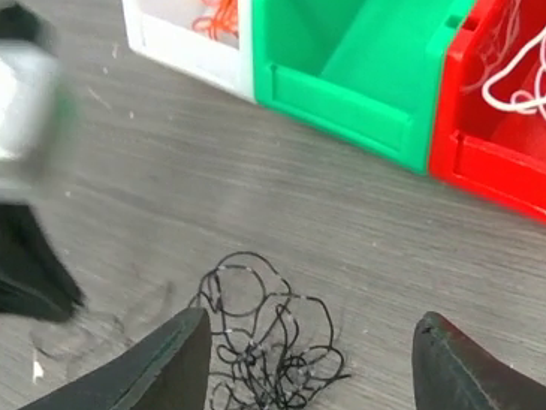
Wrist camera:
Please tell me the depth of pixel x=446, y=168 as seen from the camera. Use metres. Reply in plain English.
From the lens, pixel x=446, y=168 is about 0.315 metres away.
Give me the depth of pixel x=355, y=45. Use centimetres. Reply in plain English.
Pixel x=355, y=45 appears at a camera distance of 41.2 centimetres.
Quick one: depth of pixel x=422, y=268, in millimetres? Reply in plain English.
Pixel x=422, y=268 lies at roughly 340 millimetres from the camera.
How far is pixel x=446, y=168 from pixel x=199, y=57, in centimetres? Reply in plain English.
Measured point to point, pixel x=446, y=168 and pixel x=199, y=57 are 18.2 centimetres apart.
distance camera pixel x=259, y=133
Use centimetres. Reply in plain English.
Pixel x=259, y=133 has a depth from the camera of 42.3 centimetres.
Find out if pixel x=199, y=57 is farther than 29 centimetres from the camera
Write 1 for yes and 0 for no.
1
